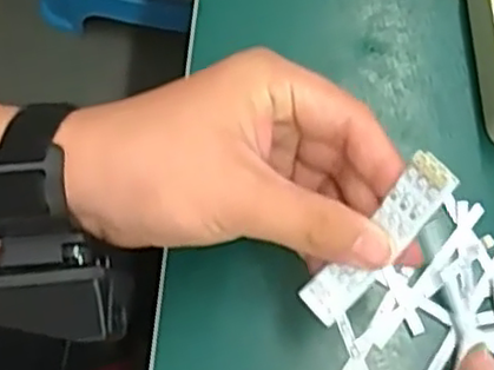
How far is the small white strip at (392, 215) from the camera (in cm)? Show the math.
Edge pixels: (443, 164), (315, 316)
True size ≈ 8.1 cm
Apparent size = √((443 − 315)² + (316 − 164)²) = 199 px
Focal length ≈ 770 px
Distance = focal length × true size / apparent size = 770 × 8.1 / 199 = 31.3 cm
